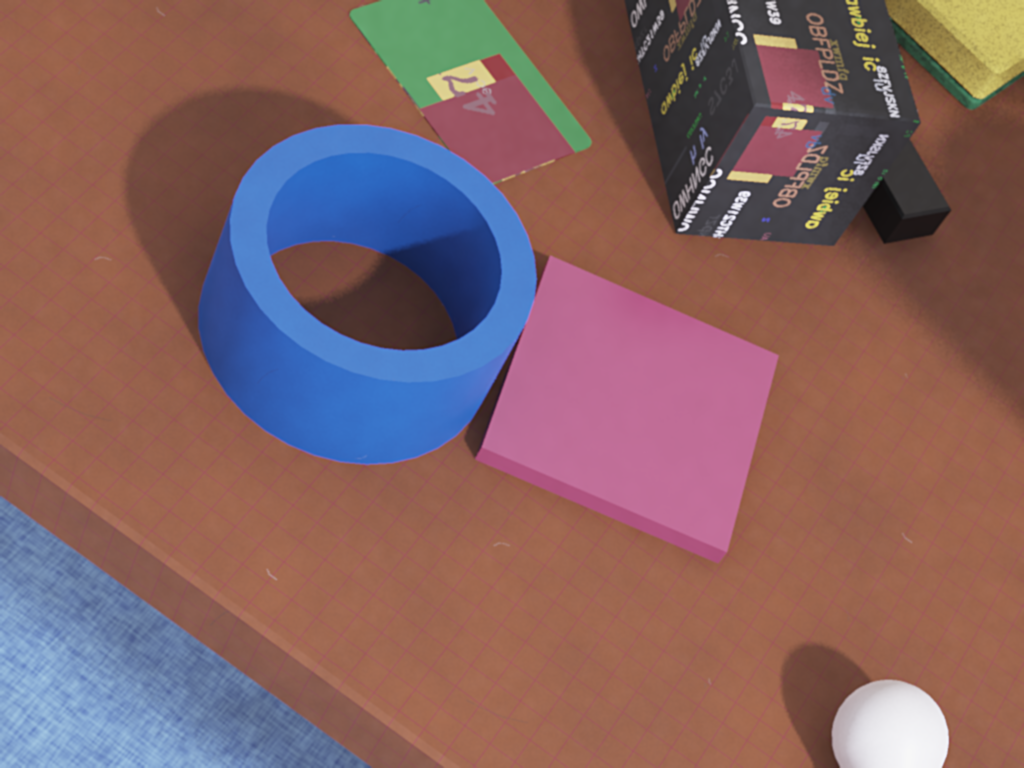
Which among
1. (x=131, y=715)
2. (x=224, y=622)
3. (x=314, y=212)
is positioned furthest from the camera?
(x=131, y=715)

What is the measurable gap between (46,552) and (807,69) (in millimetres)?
803

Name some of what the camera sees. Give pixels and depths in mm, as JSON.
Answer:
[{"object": "tile", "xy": [630, 410], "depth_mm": 780}, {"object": "card", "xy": [472, 84], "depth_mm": 848}]

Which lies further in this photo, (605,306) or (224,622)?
(605,306)

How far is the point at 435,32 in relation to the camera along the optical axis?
85.6cm

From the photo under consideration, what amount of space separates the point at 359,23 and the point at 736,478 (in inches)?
8.57

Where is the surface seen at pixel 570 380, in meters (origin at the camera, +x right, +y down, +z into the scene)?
(0.019, -0.001, 0.779)

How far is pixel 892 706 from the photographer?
71.4 cm

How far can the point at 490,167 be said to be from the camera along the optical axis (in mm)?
829

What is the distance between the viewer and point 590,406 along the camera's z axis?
0.775m

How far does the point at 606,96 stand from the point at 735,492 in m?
0.173

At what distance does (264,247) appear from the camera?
718 millimetres

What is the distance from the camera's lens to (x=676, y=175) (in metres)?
0.841

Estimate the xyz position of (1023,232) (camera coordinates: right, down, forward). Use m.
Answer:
(0.195, -0.058, 0.896)

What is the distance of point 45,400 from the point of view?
721mm

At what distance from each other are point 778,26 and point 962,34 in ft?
0.437

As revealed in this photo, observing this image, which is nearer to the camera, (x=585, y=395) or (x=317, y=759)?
(x=585, y=395)

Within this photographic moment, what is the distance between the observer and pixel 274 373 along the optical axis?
718mm
